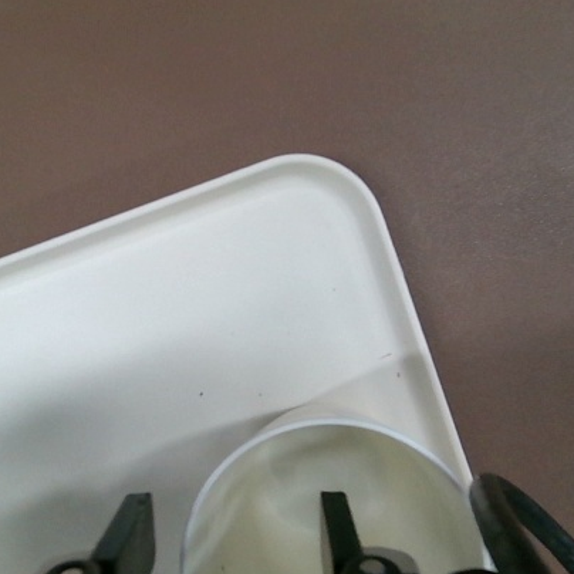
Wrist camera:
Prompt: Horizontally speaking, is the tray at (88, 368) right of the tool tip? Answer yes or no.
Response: No.

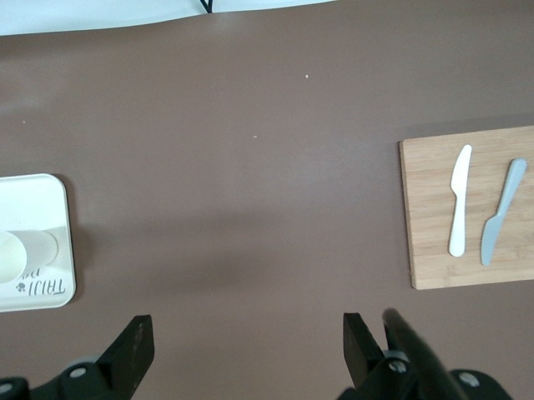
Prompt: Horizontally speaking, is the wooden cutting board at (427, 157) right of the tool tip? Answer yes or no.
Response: Yes.

